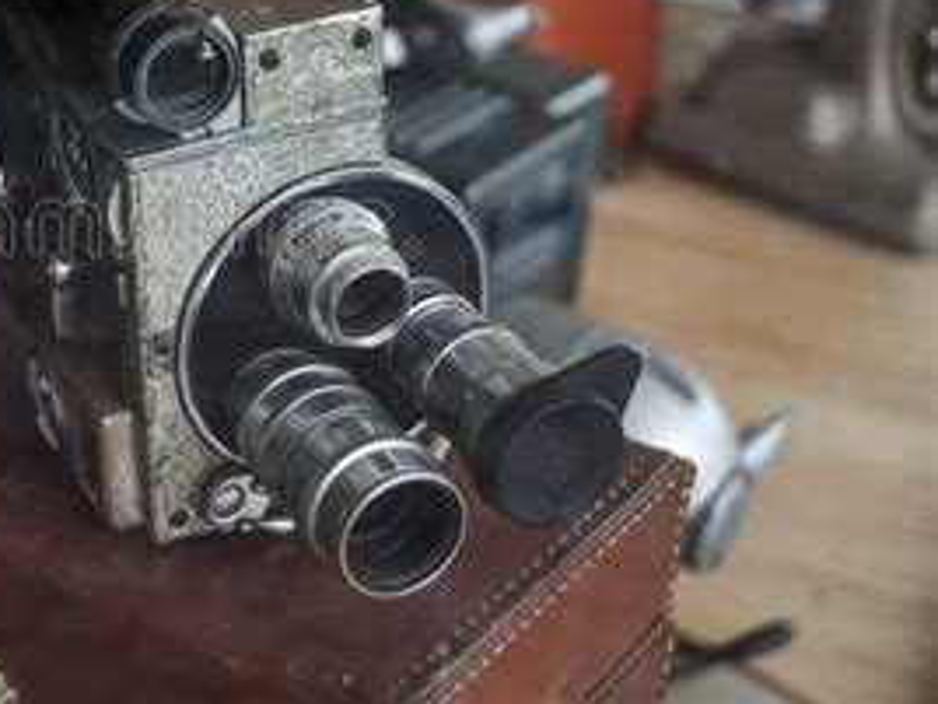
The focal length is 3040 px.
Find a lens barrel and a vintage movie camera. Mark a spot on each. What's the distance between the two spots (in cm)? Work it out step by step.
Lens barrel: at (516, 408), depth: about 67.0 cm
Vintage movie camera: at (243, 243), depth: about 70.5 cm
Gap in the image plane: about 6.9 cm
Depth gap = 70.5 - 67.0 = 3.5 cm
Distance = sqrt(gap in the image plane^2 + depth gap^2) = sqrt(6.9^2 + 3.5^2) = 7.7 cm
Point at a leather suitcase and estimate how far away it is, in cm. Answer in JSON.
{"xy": [92, 583], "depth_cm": 72.4}
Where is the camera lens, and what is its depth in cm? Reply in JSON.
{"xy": [348, 474], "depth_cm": 67.2}
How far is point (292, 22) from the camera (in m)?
0.70
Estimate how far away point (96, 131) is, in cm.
70.6
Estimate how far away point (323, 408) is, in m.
0.69
